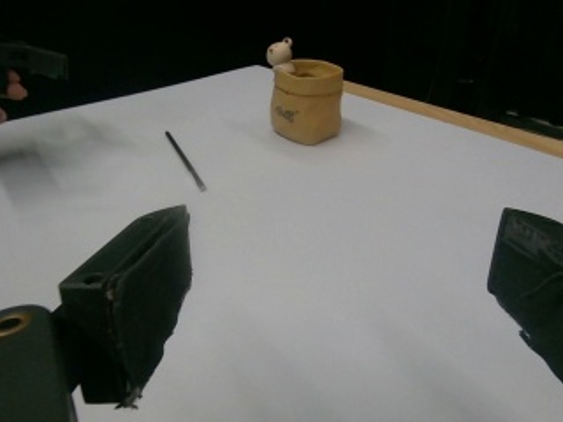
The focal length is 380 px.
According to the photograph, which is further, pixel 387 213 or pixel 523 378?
pixel 387 213

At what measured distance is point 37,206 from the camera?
35.3 cm

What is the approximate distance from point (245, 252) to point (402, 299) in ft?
0.383

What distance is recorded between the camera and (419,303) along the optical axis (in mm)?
238

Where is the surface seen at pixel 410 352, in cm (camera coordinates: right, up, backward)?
(7.3, -7.9, -21.0)

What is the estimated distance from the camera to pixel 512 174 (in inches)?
14.17

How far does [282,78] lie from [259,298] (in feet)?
0.830

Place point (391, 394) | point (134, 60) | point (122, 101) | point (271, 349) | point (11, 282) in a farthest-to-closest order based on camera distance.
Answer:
1. point (134, 60)
2. point (122, 101)
3. point (11, 282)
4. point (271, 349)
5. point (391, 394)

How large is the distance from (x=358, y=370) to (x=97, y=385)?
0.162 m

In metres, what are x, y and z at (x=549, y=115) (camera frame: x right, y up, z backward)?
(1.358, 0.486, -1.851)

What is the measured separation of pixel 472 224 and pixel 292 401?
0.666 feet

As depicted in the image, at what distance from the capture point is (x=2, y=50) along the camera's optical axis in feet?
1.240

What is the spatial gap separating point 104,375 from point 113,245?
24 millimetres

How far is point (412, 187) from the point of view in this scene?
1.153ft

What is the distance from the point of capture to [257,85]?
24.52 inches

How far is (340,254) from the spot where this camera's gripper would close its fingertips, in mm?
174

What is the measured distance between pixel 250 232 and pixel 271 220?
2.2 centimetres

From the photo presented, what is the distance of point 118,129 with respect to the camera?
1.629 feet

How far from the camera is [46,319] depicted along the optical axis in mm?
65

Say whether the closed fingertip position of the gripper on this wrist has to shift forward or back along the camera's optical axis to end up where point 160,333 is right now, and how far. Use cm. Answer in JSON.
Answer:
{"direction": "back", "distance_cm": 2.9}

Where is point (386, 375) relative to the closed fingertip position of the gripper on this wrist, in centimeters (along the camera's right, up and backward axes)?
(4.1, -8.1, -8.9)

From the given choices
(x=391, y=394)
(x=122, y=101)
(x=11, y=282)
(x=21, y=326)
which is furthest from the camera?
(x=122, y=101)

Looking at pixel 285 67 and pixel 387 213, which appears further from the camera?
pixel 285 67

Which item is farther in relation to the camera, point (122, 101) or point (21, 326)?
point (122, 101)

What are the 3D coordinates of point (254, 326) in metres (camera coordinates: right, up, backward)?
(-0.016, -0.070, -0.232)

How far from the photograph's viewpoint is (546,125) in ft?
6.082

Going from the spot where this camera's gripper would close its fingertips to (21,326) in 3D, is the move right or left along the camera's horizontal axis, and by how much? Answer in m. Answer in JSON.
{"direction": "left", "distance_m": 0.057}
